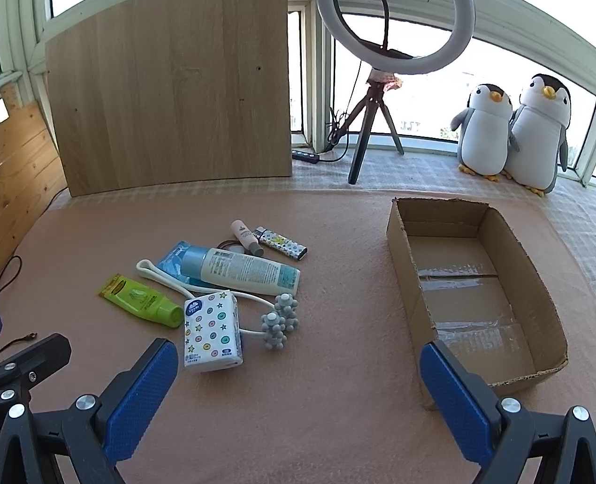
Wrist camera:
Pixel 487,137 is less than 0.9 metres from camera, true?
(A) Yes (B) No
A
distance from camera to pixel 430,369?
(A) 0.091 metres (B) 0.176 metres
A
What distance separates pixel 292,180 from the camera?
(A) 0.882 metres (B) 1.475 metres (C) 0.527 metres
C
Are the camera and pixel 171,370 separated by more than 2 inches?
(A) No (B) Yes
B
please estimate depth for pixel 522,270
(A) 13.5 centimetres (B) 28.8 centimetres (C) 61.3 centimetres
B
